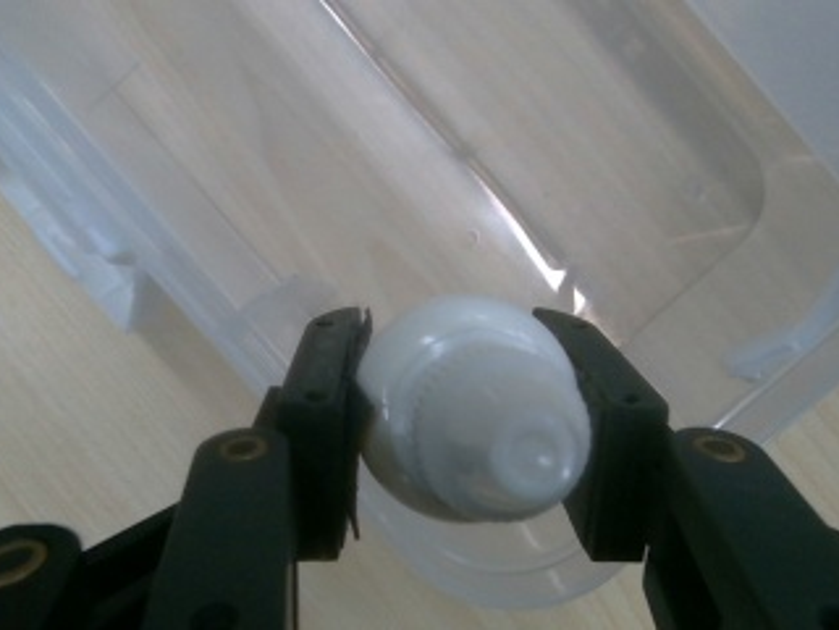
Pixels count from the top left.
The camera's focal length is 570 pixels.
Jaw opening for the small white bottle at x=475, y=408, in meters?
0.029 m or so.

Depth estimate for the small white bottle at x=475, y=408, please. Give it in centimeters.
Estimated at 7.1 cm.

